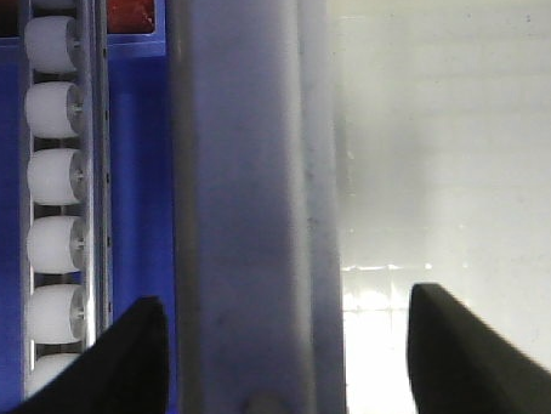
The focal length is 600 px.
10 centimeters — is the rollers at (x=58, y=176) closer than that to the camera?
no
I want to know how far point (x=243, y=386) is from the camera. Measure in centimetres. Digits only.
8.3
Report the depth value at point (x=408, y=250). Measure in centimetres. Digits only.
28.7
So how far is point (x=89, y=313) from the rollers at (x=58, y=176) (centimetres)? Digits only.
7.3
Which sits in front relative to the camera, point (x=410, y=316) or point (x=518, y=182)?
point (x=410, y=316)
How far does point (x=441, y=97) sit from point (x=410, y=316) (centimetres)? Digits only.
19.0
